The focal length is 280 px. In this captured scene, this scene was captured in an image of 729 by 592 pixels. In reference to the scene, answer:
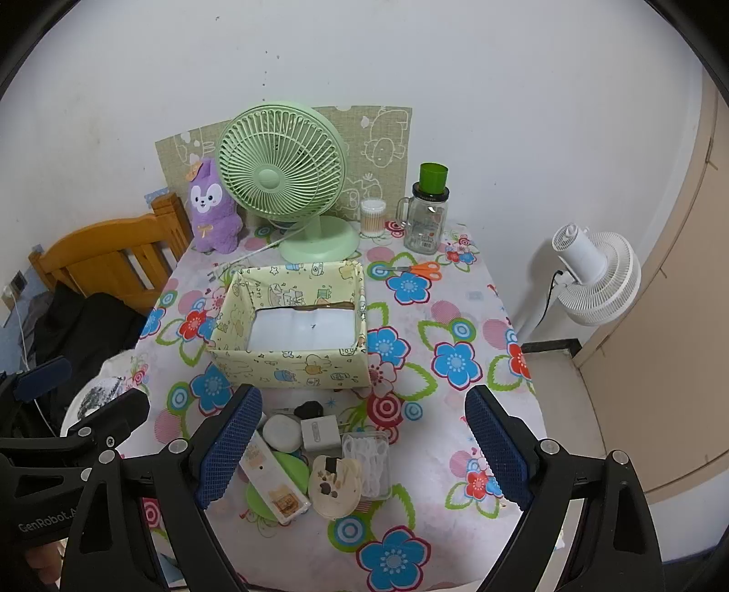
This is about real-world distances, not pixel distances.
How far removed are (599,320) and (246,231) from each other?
93.3 cm

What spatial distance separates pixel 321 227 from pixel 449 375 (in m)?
0.415

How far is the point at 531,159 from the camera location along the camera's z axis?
522 millimetres

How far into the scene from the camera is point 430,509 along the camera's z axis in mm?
268

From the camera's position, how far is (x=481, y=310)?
0.471m

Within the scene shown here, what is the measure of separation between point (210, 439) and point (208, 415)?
1.119 ft

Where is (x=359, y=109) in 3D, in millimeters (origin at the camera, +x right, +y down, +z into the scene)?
(-6, -407, 460)

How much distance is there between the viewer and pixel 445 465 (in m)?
0.305

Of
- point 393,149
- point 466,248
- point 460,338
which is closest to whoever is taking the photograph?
point 460,338

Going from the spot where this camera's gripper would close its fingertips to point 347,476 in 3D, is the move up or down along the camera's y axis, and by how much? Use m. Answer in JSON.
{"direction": "down", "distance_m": 0.140}

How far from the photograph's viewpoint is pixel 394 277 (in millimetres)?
525

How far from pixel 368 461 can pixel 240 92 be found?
680 mm

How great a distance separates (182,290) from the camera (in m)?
0.509

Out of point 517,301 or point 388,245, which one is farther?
point 517,301

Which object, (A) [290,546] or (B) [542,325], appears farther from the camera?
(B) [542,325]

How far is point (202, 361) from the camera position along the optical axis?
15.85 inches

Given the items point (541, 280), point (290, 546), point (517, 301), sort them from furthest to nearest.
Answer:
1. point (517, 301)
2. point (541, 280)
3. point (290, 546)

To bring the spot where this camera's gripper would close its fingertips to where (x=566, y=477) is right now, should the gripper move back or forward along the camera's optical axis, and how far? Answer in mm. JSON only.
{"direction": "back", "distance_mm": 78}

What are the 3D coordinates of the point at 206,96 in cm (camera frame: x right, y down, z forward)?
(-32.7, -45.2, 38.8)

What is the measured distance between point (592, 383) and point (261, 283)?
1513 millimetres

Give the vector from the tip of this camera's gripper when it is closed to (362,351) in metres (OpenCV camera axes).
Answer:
(-0.001, 0.008, 0.177)

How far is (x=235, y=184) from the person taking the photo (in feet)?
1.244

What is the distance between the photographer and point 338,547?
0.784 ft

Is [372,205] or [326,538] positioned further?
[372,205]

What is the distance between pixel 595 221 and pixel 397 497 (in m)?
0.942

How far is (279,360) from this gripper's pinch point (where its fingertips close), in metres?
0.204

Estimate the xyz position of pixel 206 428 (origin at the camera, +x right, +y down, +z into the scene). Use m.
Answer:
(-0.053, 0.039, 0.078)
